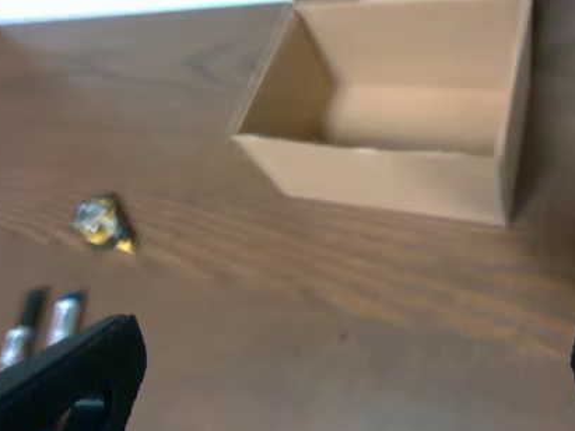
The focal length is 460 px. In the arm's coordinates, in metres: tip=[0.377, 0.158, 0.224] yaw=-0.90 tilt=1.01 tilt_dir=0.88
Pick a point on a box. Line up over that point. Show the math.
Box: at (379, 125)
Where the gripper would land: (472, 421)
Error right in the picture ≈ -0.054 m
Error up in the picture ≈ 0.243 m
Picture right, in the arm's axes = (cos(yaw), sin(yaw)) = (cos(-0.90), sin(-0.90)) = (0.622, -0.783)
Picture up, in the arm's axes = (-sin(yaw), cos(yaw)) = (0.783, 0.622)
Move = error right × picture right + error up × picture up = -0.054 × (0.622, -0.783) + 0.243 × (0.783, 0.622) = (0.157, 0.193) m
New position = tip + move = (0.377, 0.158) + (0.157, 0.193) = (0.534, 0.351) m
Length of the move = √(0.157² + 0.193²) = 0.249 m
Lined up to begin with (within 0.02 m)? 0.249 ≥ 0.02, so no
